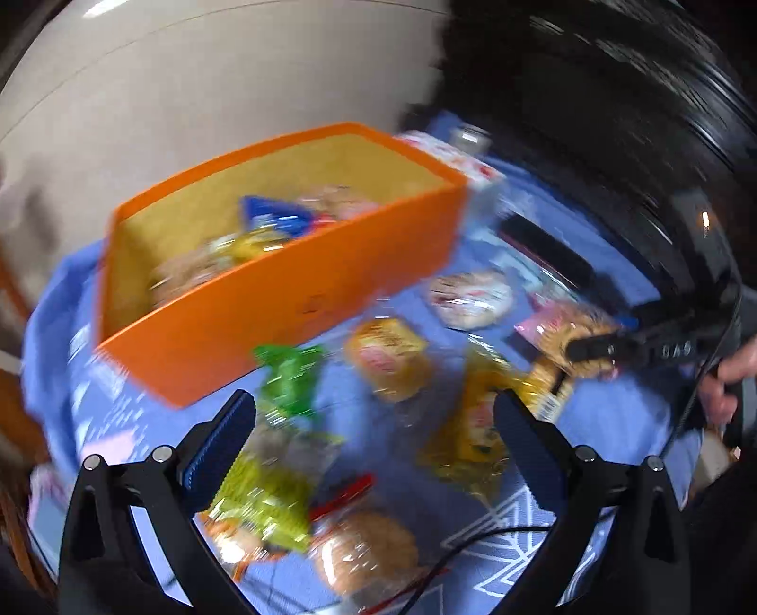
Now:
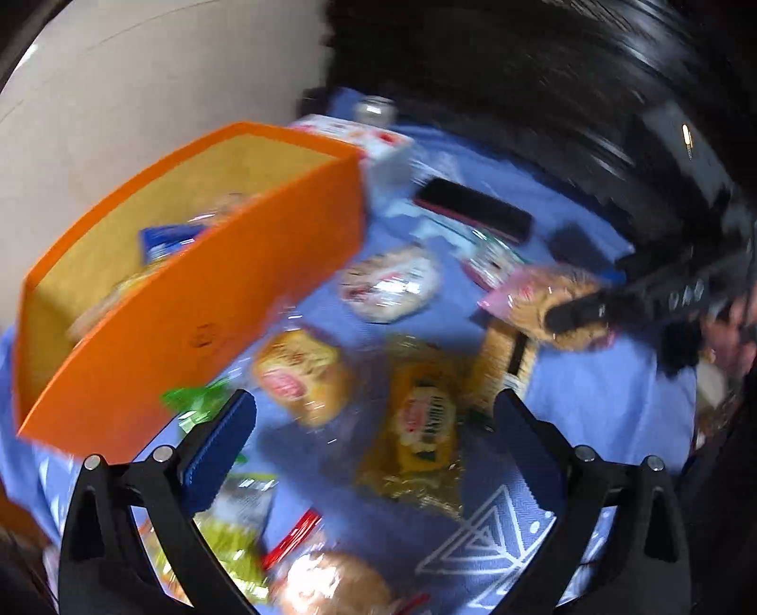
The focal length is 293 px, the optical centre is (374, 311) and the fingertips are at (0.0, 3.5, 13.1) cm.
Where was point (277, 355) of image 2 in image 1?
[374, 335]
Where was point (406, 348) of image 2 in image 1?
[482, 356]
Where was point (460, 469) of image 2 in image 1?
[504, 466]
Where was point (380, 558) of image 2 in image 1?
[418, 528]
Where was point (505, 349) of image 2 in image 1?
[549, 372]
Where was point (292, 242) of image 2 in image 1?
[396, 247]
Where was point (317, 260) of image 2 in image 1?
[411, 265]
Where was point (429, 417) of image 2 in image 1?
[492, 418]
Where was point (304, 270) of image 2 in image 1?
[399, 271]
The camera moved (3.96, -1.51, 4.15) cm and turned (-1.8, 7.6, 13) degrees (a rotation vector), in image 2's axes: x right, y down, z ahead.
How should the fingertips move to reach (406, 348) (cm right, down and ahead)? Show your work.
Match in image 1: (482, 356)
Lens distortion: too large to triangulate
Estimated depth ≈ 20.4 cm
Right of the camera = (x - centre x) × depth / focal length = (406 - 374) × 20.4 / 293 = 2.2 cm
Down from the camera = (y - centre y) × depth / focal length = (348 - 311) × 20.4 / 293 = 2.6 cm
From the fingertips = (right, down, depth) - fingertips = (2.2, 2.6, 20.4) - (0.0, 3.5, 13.1) = (2.2, -0.9, 7.3) cm
Would the fingertips close on that exact spot? no
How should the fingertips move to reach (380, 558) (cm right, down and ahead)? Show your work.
Match in image 1: (418, 528)
Lens distortion: too large to triangulate
Estimated depth ≈ 14.2 cm
Right of the camera ≈ 0.4 cm
Down from the camera ≈ 16.4 cm
From the fingertips = (right, down, depth) - fingertips = (0.4, 16.4, 14.2) - (0.0, 3.5, 13.1) = (0.4, 12.9, 1.1) cm
Would the fingertips close on that exact spot? no
